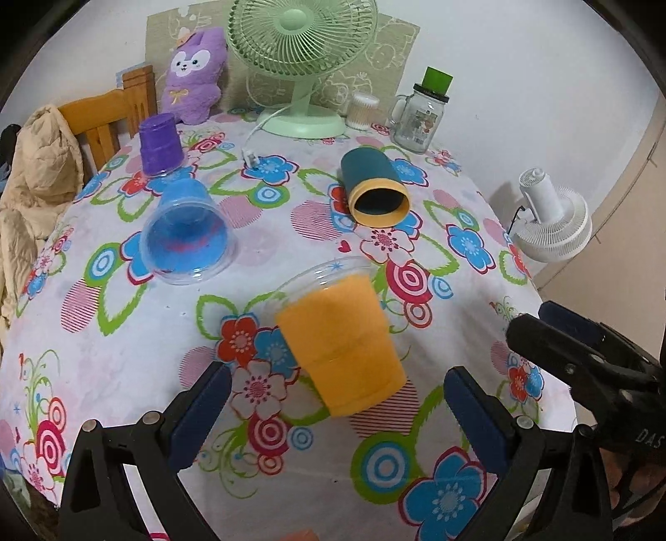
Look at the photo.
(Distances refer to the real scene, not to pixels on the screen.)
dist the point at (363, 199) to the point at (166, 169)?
270 mm
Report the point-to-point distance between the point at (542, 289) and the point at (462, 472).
1307 mm
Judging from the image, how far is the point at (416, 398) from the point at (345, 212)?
210 mm
